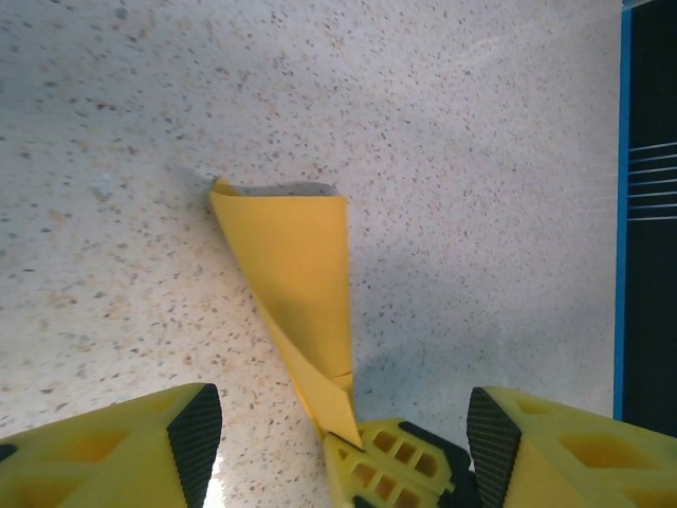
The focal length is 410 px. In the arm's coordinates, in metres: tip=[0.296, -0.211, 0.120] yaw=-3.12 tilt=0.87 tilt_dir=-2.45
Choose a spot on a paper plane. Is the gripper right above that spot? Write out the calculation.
Paper plane: at (297, 275)
Going straight down, the gripper lands at: (167, 337)
Offset right in the picture ≈ 0.064 m
Offset up in the picture ≈ 0.026 m
Picture right, in the arm's axes = (cos(yaw), sin(yaw)) = (cos(-3.12), sin(-3.12)) = (-1.000, -0.022)
Picture up, in the arm's axes = (-sin(yaw), cos(yaw)) = (0.022, -1.000)
Move = offset right * picture right + offset up * picture up = 0.064 * (-1.000, -0.022) + 0.026 * (0.022, -1.000) = (-0.063, -0.027) m
Target = tip + move = (0.296, -0.211) + (-0.063, -0.027) = (0.233, -0.238) m
Distance to move = sqrt((-0.063)^2 + (-0.027)^2) = 0.069 m
Lined up (within 0.02 m)? 0.069 >= 0.02, so no
